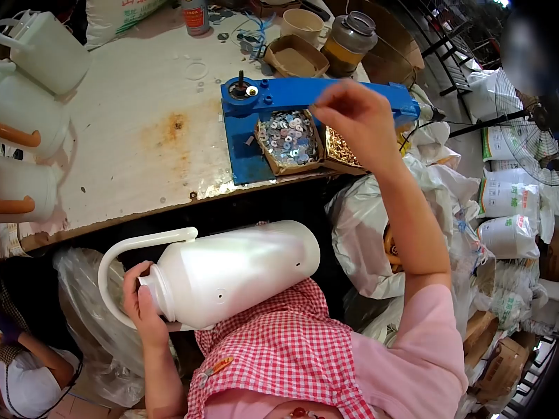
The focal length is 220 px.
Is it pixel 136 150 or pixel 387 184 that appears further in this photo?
pixel 136 150

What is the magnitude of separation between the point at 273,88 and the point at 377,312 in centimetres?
70.8

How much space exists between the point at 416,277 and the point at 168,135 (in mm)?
555

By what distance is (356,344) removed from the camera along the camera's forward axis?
0.749ft

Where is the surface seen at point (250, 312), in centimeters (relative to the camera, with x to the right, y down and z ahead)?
(-5.7, 21.7, 41.2)

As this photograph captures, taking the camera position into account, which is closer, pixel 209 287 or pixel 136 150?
pixel 209 287

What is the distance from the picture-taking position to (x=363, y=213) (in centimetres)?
52.9

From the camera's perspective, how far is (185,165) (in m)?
0.406

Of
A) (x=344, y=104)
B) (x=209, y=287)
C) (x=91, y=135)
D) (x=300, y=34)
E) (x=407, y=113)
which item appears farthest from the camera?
(x=300, y=34)

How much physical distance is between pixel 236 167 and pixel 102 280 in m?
0.341

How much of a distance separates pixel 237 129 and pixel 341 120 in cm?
25.7

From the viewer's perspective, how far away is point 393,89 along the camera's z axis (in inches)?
12.55

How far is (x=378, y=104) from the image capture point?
201 mm

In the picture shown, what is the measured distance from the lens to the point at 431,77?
1552 mm

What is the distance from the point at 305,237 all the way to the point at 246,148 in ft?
0.709

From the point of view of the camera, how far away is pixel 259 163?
42.4cm

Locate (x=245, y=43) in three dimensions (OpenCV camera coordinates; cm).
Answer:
(-7.7, -43.8, 43.7)

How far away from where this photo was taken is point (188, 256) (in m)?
0.288

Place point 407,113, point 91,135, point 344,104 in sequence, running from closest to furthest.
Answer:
point 344,104 < point 407,113 < point 91,135

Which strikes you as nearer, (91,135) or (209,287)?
(209,287)

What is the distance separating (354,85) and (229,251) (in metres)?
0.291

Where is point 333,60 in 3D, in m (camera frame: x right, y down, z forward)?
(0.145, -0.377, 0.437)

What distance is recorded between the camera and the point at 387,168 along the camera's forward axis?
0.236 m
